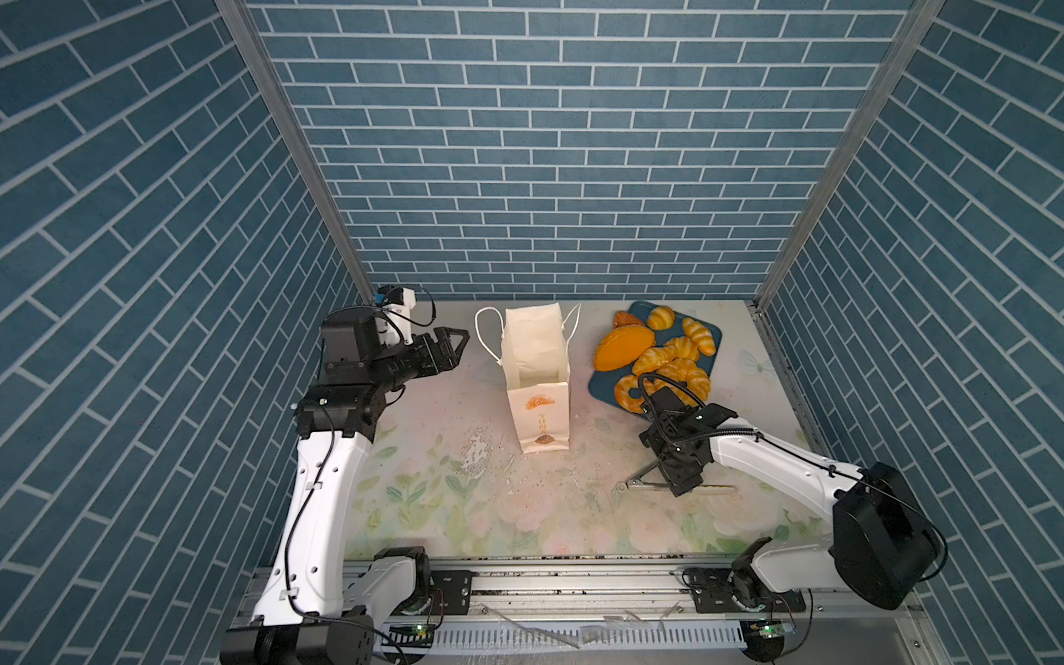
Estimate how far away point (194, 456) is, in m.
0.642
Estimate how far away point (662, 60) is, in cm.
78.8
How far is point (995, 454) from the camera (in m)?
0.610
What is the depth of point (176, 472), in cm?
61.2
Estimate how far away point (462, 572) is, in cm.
76.8
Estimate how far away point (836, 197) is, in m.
0.972
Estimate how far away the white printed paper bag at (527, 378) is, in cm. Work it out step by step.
True size ≈ 34.0 cm
Endpoints: (527, 303), (527, 454)
Size in the image = 454 − 303 = 151 px
Focal length ≈ 410 px
Distance from the camera = focal length × true size ÷ size in the image = 410 × 34.0 ÷ 151 = 92.3 cm
